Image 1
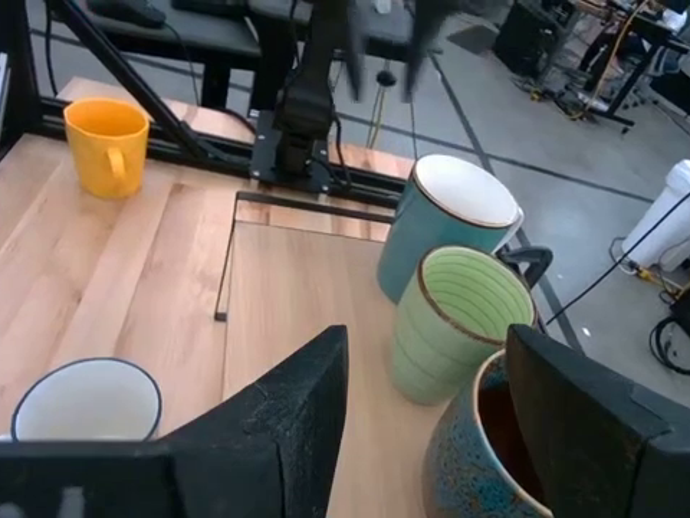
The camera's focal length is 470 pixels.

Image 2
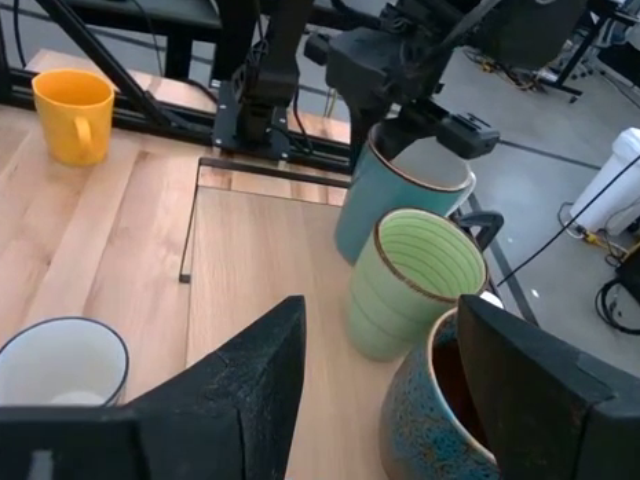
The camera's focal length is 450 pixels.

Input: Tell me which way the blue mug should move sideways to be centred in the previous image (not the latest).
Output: left
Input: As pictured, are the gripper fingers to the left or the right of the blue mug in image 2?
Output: left
